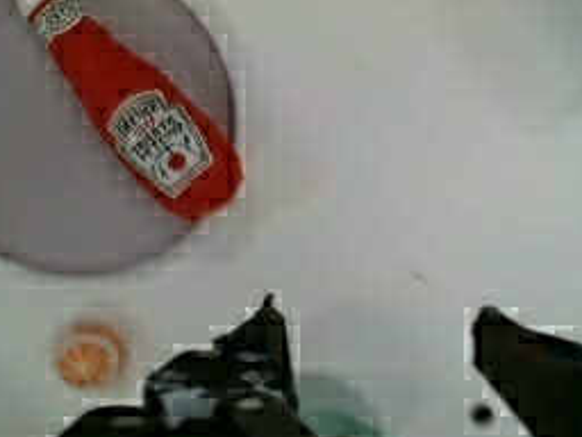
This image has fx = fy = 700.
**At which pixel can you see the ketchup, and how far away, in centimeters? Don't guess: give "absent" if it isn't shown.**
column 135, row 114, 45.8 cm

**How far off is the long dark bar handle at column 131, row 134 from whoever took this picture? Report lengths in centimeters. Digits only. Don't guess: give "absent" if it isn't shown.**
absent

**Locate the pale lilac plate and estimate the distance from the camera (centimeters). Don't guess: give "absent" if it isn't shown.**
column 3, row 171, 50.4 cm

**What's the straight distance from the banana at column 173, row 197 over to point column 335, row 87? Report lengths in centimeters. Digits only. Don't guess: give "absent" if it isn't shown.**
absent

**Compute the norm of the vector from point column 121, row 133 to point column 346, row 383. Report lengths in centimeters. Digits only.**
25.3

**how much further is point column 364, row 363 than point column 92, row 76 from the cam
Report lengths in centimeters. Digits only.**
8.0

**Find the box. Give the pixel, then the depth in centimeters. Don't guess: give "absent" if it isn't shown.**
absent

